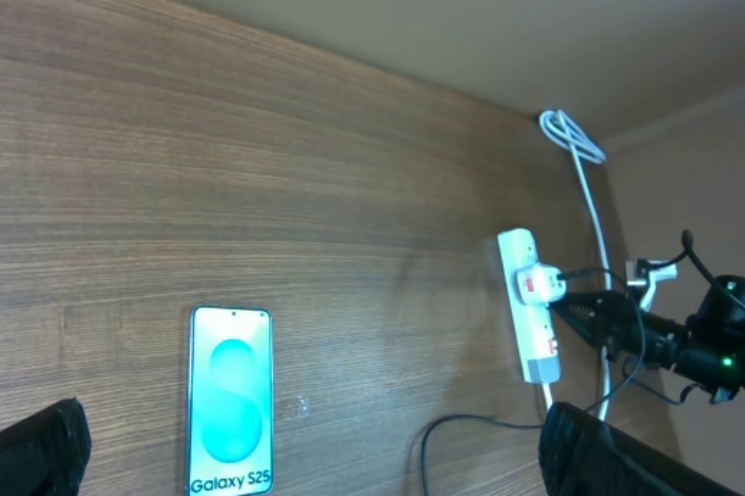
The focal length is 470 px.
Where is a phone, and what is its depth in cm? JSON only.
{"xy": [229, 411], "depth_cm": 36.4}
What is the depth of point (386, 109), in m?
0.569
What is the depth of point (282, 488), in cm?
38.2
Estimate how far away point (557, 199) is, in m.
0.770
